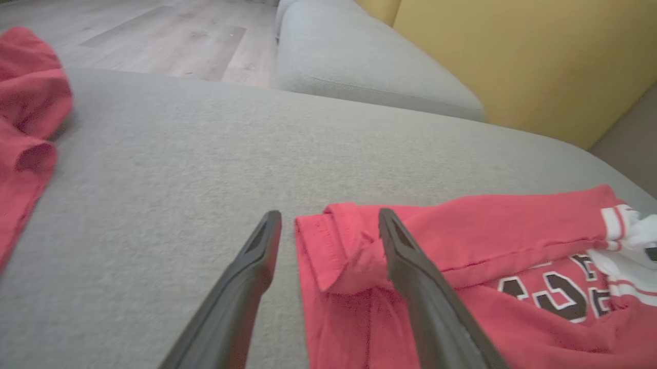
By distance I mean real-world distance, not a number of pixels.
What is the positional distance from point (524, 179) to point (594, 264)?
125mm

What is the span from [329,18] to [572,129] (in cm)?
87.7

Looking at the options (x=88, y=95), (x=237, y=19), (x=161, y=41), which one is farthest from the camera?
(x=237, y=19)

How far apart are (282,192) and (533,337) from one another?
0.651 feet

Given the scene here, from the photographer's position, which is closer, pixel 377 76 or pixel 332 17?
pixel 377 76

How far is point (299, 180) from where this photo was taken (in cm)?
22.0

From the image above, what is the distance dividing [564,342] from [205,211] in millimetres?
256

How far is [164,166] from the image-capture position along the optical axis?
0.201 m

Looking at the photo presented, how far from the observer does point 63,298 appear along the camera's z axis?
4.94 inches

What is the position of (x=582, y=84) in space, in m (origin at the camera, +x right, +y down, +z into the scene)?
(0.600, -0.264, 0.561)

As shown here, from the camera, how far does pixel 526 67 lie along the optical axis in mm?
629

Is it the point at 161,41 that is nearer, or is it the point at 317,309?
the point at 317,309

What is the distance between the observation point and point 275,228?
94 mm

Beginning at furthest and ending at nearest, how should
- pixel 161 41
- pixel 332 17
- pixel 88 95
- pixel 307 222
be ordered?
pixel 161 41 → pixel 332 17 → pixel 88 95 → pixel 307 222

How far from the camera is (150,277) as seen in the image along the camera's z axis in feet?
0.466

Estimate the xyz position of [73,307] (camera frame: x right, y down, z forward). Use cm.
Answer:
(-13.3, 5.9, 12.4)

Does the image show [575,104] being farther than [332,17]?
No

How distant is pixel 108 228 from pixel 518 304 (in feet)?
0.895

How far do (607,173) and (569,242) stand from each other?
0.370 meters

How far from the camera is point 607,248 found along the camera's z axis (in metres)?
0.229

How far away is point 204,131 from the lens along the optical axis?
245 millimetres

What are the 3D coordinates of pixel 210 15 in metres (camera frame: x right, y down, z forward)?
(-1.013, -1.550, 2.089)

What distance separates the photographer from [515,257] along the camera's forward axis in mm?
194
